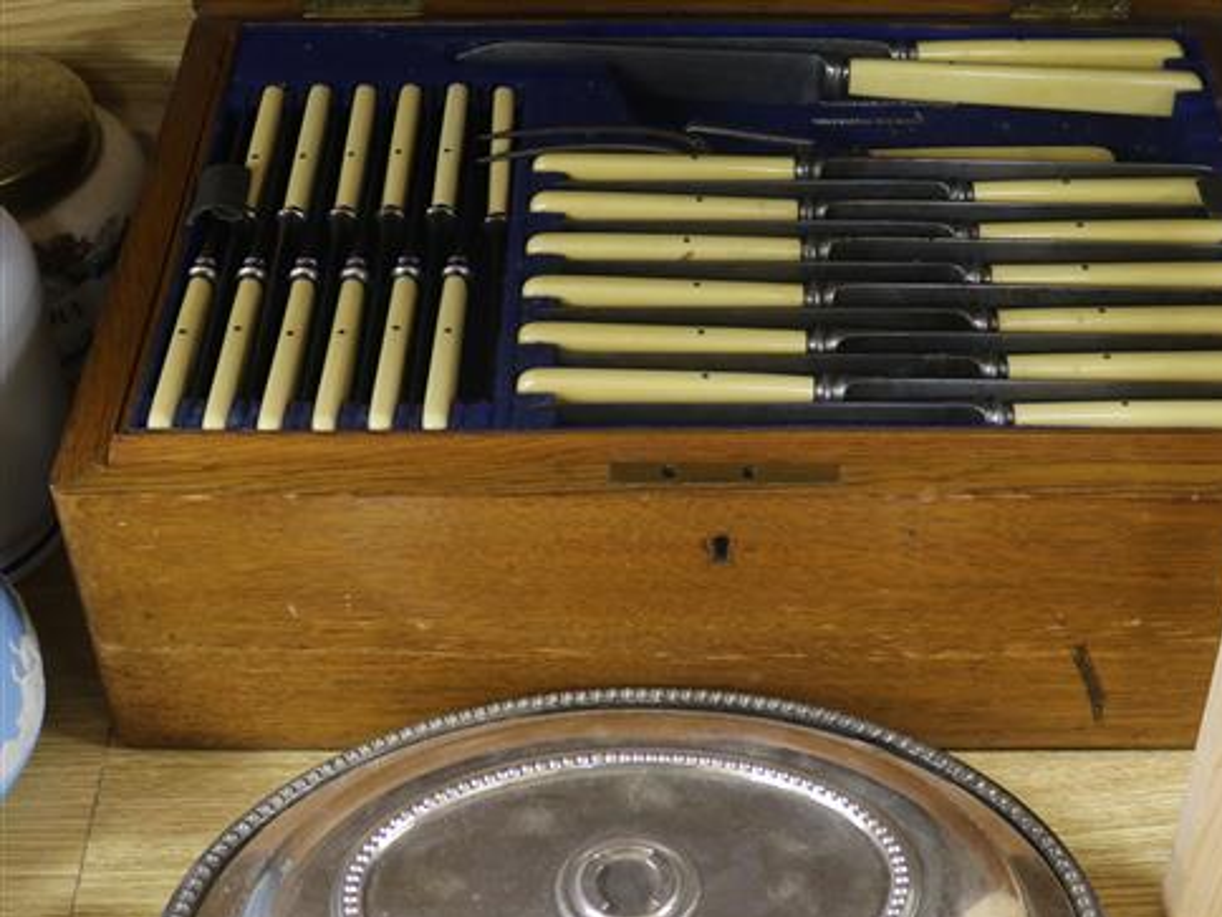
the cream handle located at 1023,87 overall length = 0.13 metres
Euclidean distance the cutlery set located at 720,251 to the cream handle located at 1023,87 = 0.15 metres
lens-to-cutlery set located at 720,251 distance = 1.30 metres
